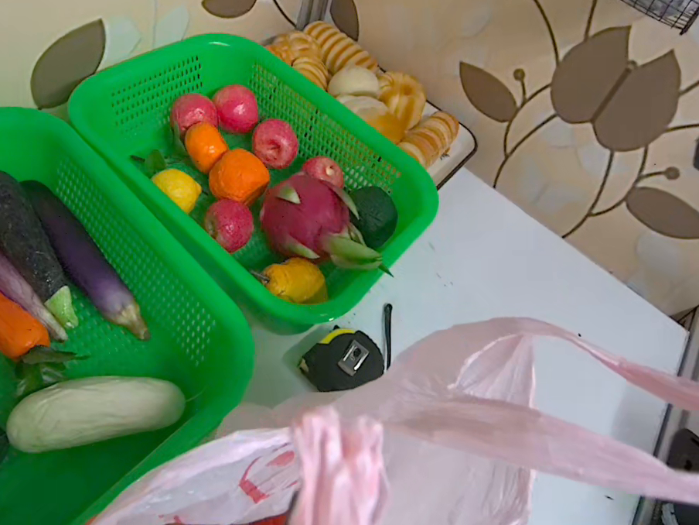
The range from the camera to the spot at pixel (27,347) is 43.2 centimetres.
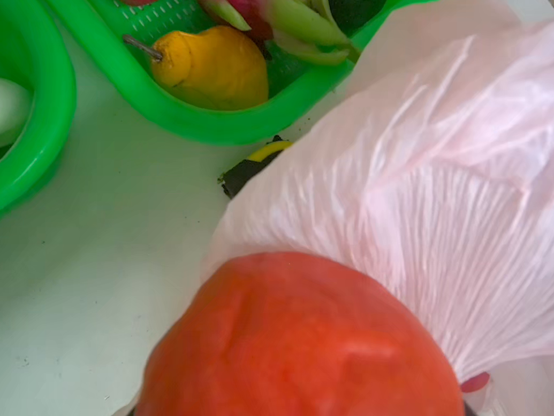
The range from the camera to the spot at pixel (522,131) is 7.2 centimetres.
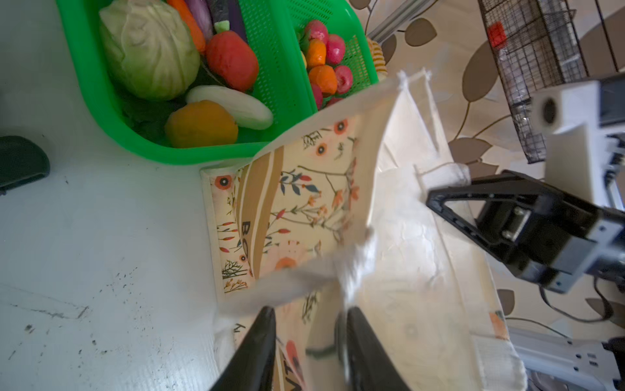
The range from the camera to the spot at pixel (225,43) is 30.3 centimetres.
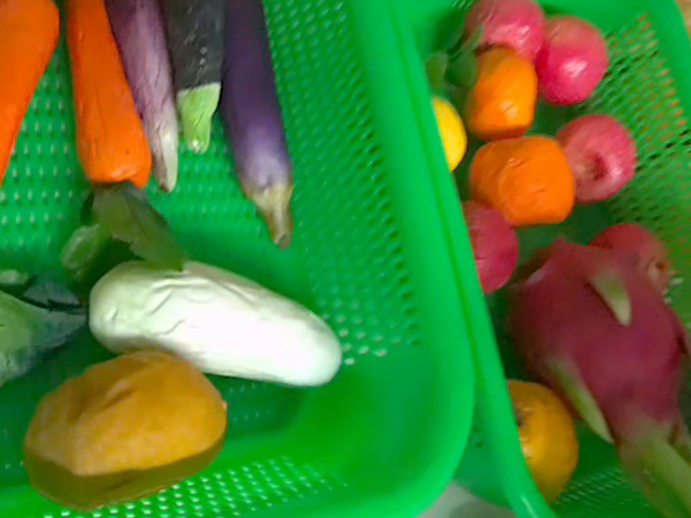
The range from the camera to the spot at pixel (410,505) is 30.5 centimetres.
